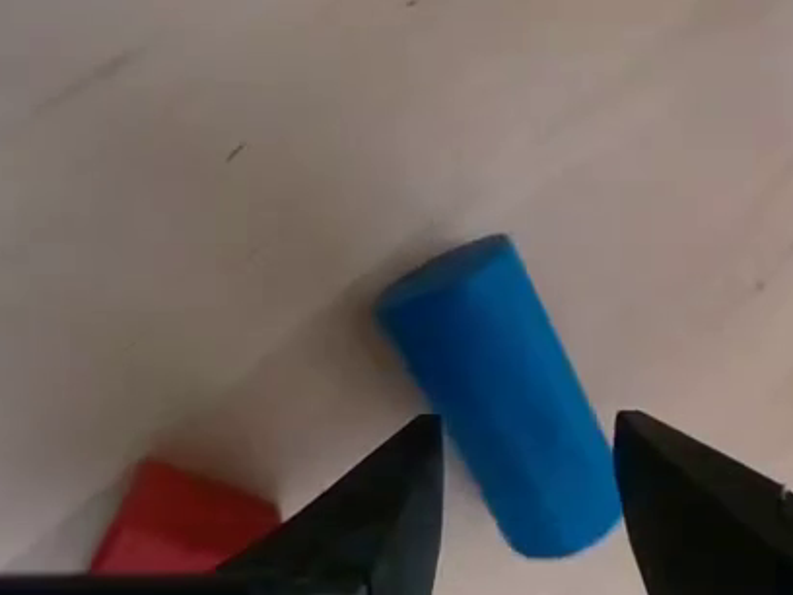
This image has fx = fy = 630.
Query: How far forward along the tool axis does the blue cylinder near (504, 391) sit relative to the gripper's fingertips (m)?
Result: The blue cylinder near (504, 391) is 0.014m ahead.
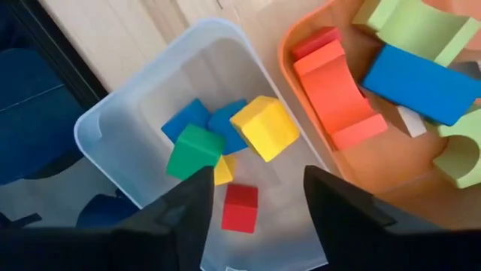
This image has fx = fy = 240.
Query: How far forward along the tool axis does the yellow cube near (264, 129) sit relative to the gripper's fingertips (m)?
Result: The yellow cube near (264, 129) is 0.045m ahead.
